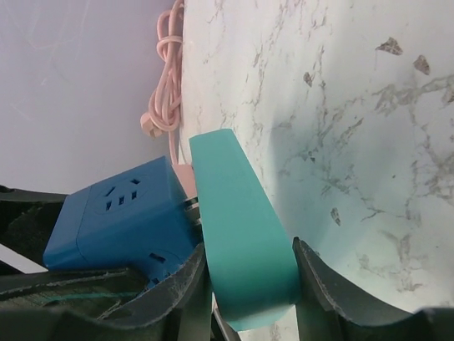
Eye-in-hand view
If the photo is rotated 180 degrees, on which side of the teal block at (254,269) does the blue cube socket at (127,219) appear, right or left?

right

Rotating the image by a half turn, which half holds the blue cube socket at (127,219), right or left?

right

